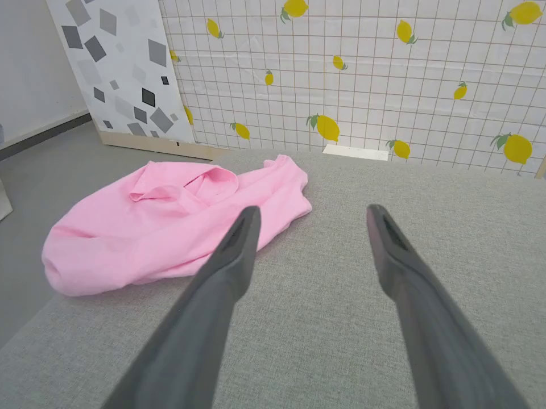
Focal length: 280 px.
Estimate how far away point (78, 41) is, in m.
1.03
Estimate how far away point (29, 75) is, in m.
1.30
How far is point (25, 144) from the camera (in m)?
1.36
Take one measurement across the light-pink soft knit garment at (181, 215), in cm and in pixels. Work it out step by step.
Real size: about 25.6 cm
Edge pixels: (45, 243), (301, 192)
Size in pixels = sqrt((301 - 45)^2 + (243 - 192)^2) = 261 px
